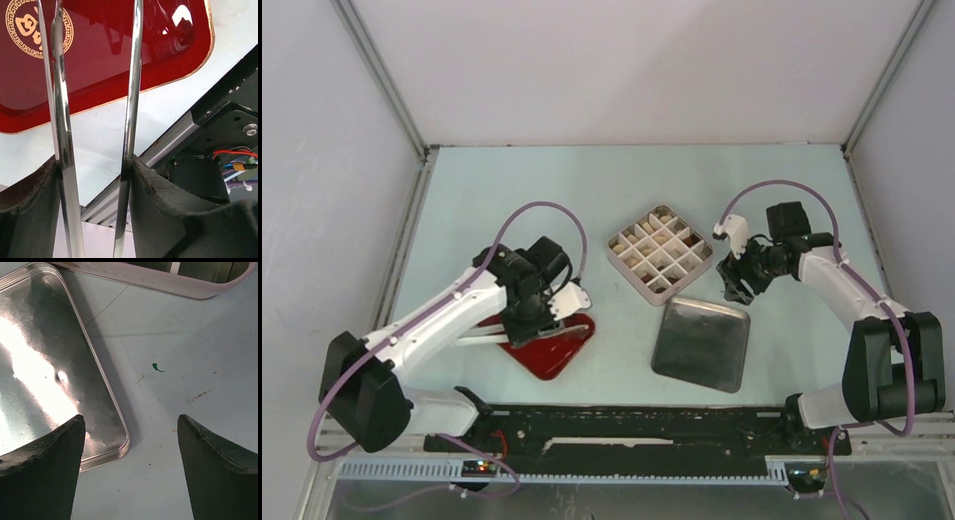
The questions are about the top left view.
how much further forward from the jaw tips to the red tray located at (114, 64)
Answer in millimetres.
98 millimetres
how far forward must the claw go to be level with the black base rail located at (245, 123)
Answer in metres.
0.080 metres
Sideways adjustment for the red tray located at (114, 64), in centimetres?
1.7 centimetres to the right
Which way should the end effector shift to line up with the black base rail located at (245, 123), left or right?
right
